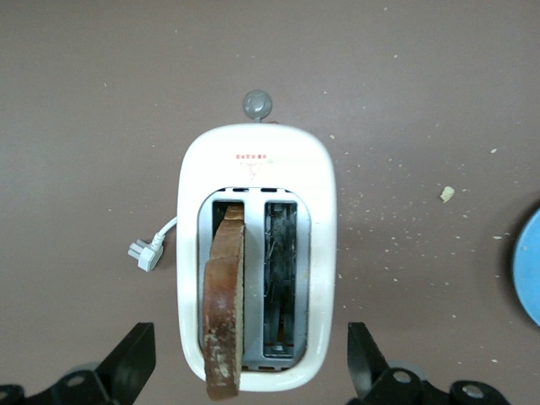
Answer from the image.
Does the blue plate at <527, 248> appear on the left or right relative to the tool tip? right
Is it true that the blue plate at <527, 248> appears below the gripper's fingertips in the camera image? no
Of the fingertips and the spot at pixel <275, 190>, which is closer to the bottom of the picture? the fingertips
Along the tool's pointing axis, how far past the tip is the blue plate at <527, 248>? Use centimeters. 23.2
